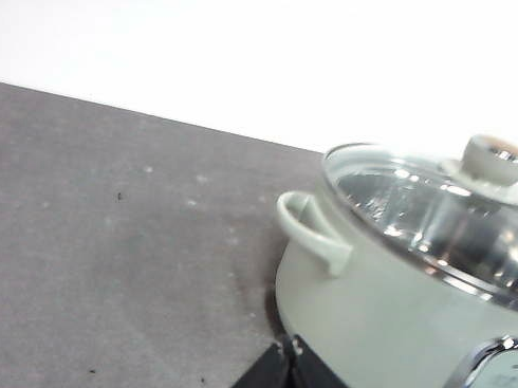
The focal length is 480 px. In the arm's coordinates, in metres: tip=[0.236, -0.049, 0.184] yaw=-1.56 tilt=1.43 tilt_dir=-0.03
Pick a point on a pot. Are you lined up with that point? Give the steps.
Pot: pixel (409, 337)
Going straight down, the gripper lands: below the picture
Offset right in the picture ≈ 0.100 m
Offset up in the picture ≈ 0.133 m
Picture right, in the arm's axes = (cos(yaw), sin(yaw)) = (cos(-1.56), sin(-1.56)) = (0.011, -1.000)
Picture up, in the arm's axes = (-sin(yaw), cos(yaw)) = (1.000, 0.011)
Move = offset right × picture right + offset up × picture up = 0.100 × (0.011, -1.000) + 0.133 × (1.000, 0.011) = (0.134, -0.099) m
Target = tip + move = (0.236, -0.049) + (0.134, -0.099) = (0.370, -0.148) m
Length of the move = √(0.134² + (-0.099)²) = 0.167 m
Lined up (within 0.02 m)? 0.167 ≥ 0.02, so no
